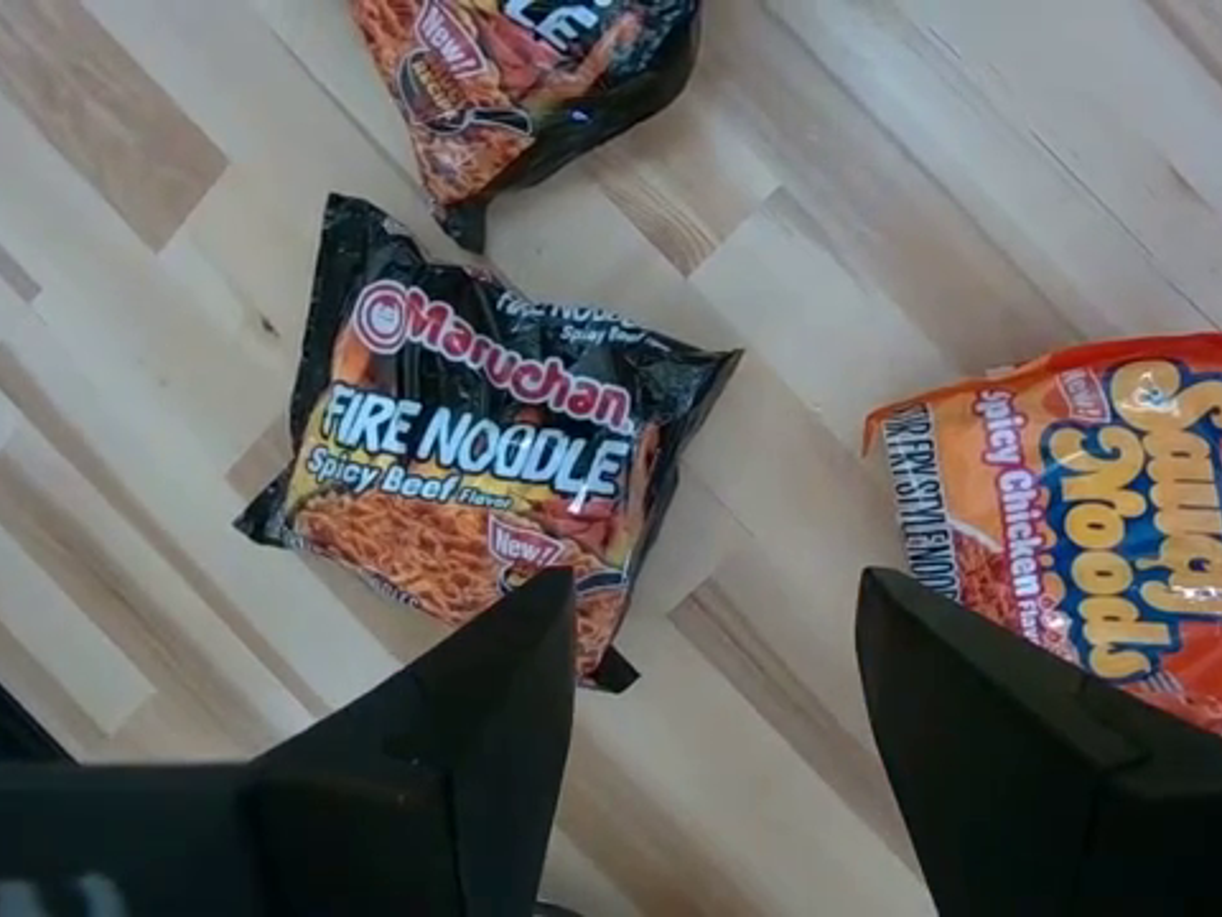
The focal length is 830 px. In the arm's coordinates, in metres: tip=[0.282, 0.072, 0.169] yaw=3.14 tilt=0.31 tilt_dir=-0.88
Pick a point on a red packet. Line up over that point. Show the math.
Red packet: at (1157, 561)
Going straight down, the gripper lands at: (779, 457)
Error right in the picture ≈ 0.103 m
Error up in the picture ≈ -0.021 m
Picture right, in the arm's axes = (cos(yaw), sin(yaw)) = (cos(3.14), sin(3.14)) = (-1.000, 0.002)
Picture up, in the arm's axes = (-sin(yaw), cos(yaw)) = (-0.002, -1.000)
Move = error right · picture right + error up · picture up = 0.103 · (-1.000, 0.002) + (-0.021) · (-0.002, -1.000) = (-0.103, 0.021) m
Target = tip + move = (0.282, 0.072) + (-0.103, 0.021) = (0.179, 0.093) m
Length of the move = √((-0.103)² + 0.021²) = 0.105 m
Already lined up (within 0.02 m)? 0.105 ≥ 0.02, so no
